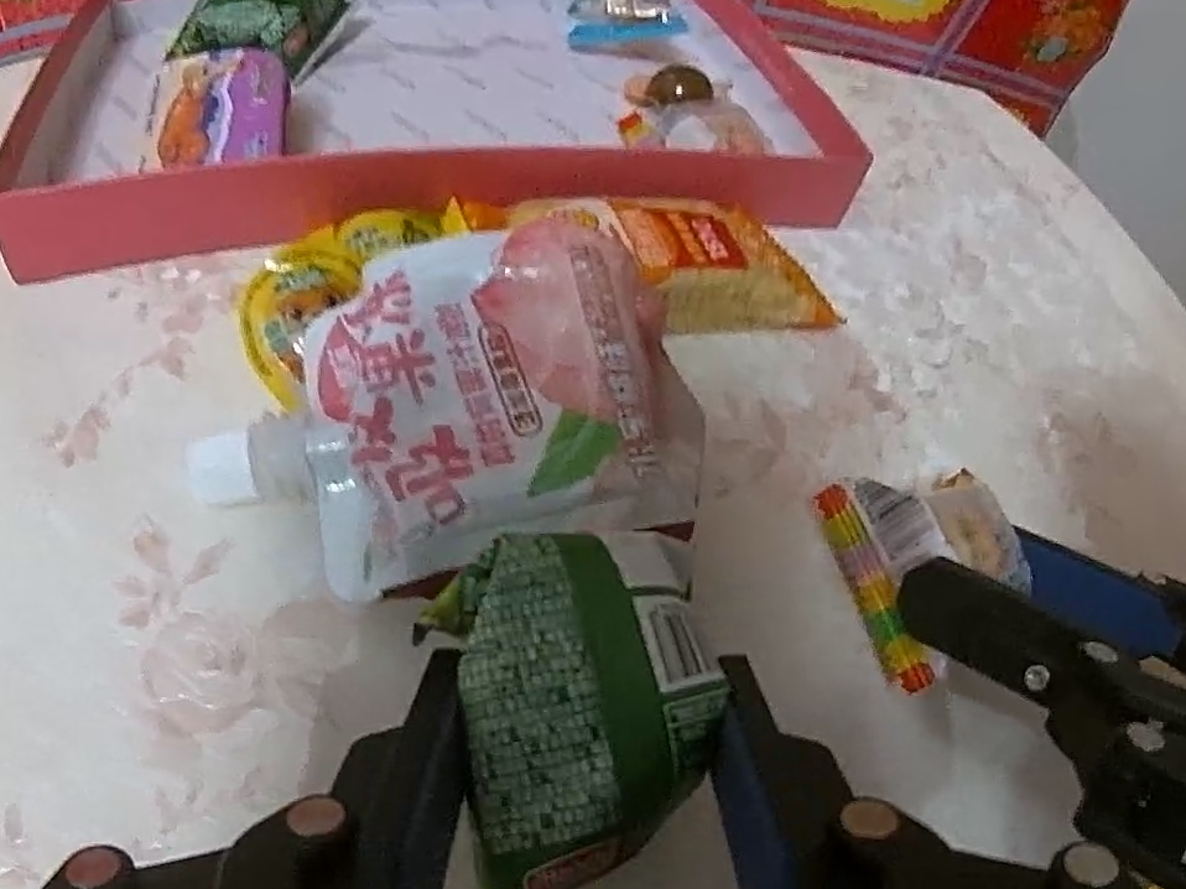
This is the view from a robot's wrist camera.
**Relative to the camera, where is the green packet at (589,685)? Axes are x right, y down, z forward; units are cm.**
(0.1, 2.9, 10.3)

